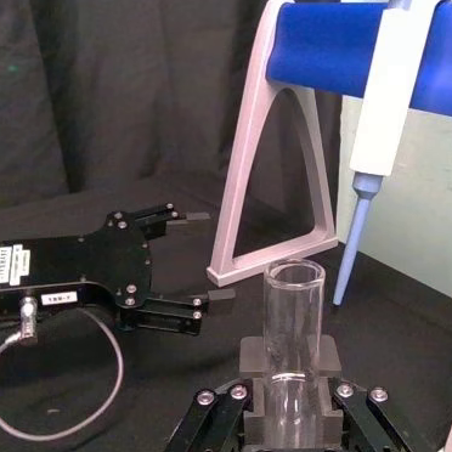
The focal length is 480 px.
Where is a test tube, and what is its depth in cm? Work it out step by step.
Pixel: (301, 413)
Opposite edges: (265, 353), (317, 353)
Span in the image = 317 - 265 = 52 px
Physical span ~ 1.6 cm
Depth = focal length * physical span / span in the image = 480 * 1.6 / 52 = 14.8 cm
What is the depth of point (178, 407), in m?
0.350
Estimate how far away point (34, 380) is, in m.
0.373
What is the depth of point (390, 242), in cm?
95.8
